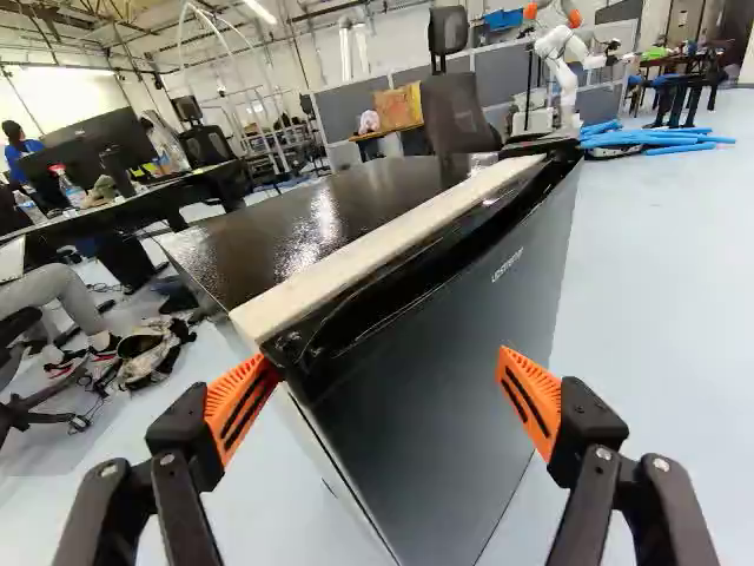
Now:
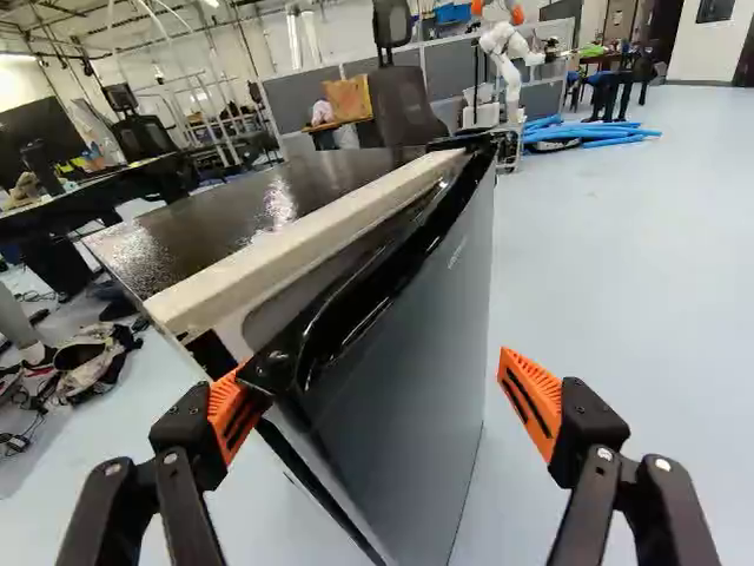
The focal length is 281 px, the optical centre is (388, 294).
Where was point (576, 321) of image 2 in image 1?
[641, 345]
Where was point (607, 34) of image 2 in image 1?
[670, 36]
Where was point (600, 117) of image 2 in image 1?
[664, 122]
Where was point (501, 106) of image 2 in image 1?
[554, 111]
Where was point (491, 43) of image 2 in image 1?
[547, 47]
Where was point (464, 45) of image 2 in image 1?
[516, 50]
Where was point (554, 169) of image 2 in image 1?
[612, 176]
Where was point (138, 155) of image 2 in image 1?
[201, 162]
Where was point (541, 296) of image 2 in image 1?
[599, 315]
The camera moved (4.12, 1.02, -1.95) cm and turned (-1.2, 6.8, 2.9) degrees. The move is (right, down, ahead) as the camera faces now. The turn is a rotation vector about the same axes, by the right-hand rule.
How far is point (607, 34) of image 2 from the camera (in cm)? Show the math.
Same point in image 1: (670, 36)
Lens distortion: too large to triangulate
Depth by eye ≈ 680.6 cm
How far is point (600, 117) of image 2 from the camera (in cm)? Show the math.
Same point in image 1: (664, 122)
Lens distortion: too large to triangulate
Depth by eye ≈ 340.6 cm
